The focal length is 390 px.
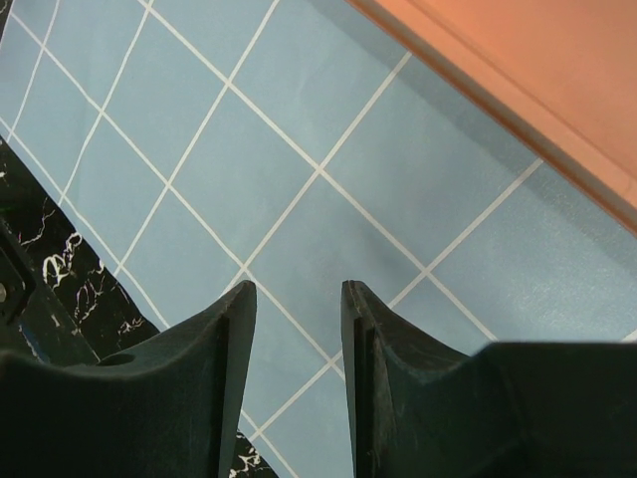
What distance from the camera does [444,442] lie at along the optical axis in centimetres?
5.2

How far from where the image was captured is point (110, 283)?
31.1cm

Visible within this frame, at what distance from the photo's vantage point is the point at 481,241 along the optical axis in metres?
0.191

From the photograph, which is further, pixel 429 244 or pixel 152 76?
pixel 152 76

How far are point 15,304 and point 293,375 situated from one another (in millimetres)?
302

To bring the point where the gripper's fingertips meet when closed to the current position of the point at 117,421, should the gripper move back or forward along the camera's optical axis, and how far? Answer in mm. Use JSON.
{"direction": "back", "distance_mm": 99}

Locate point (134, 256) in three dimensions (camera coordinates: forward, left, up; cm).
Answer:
(29.4, 13.9, -1.0)

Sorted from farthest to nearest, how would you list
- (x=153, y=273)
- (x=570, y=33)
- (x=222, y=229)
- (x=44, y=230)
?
(x=44, y=230) > (x=153, y=273) > (x=222, y=229) > (x=570, y=33)

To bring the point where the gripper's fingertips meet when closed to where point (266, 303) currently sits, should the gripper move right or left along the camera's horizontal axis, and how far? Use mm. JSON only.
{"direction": "left", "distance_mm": 26}

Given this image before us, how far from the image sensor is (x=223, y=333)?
97 millimetres

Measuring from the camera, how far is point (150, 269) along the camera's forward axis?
0.948 ft

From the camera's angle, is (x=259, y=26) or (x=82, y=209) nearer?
(x=259, y=26)

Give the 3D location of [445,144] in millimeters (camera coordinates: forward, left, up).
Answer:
(192, -62, 48)

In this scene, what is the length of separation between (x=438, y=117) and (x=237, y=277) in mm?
154

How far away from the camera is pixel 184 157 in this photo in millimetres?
261

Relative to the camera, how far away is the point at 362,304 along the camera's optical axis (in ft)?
0.369

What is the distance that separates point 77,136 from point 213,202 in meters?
0.141

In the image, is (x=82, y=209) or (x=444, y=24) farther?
(x=82, y=209)

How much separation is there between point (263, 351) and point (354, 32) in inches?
7.72

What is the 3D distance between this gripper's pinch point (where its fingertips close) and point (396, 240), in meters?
0.079

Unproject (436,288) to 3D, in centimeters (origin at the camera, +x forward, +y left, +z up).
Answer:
(20.4, -6.1, -2.4)

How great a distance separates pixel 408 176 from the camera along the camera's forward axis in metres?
0.202

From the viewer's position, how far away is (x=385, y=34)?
19.6 cm

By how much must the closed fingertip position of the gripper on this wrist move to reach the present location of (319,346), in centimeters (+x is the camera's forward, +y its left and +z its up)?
(8.9, -0.9, -4.6)

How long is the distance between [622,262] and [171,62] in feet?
0.903

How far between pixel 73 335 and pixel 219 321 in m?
0.318

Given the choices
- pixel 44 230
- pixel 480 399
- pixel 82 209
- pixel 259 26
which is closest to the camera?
pixel 480 399
